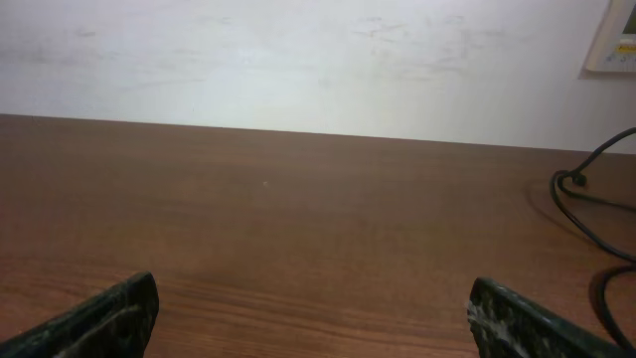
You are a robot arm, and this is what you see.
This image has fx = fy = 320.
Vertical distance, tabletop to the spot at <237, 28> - 18.7 cm
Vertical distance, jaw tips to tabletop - 17.0 cm
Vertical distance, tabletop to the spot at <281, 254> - 0.0 cm
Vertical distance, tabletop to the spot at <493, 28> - 19.8 cm
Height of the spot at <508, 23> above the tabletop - 20.6 cm
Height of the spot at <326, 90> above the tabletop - 8.6 cm
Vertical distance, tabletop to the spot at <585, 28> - 20.1 cm
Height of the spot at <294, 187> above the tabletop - 0.0 cm
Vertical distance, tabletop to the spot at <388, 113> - 5.0 cm
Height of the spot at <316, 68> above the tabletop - 12.5 cm
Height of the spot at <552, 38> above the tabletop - 18.6 cm
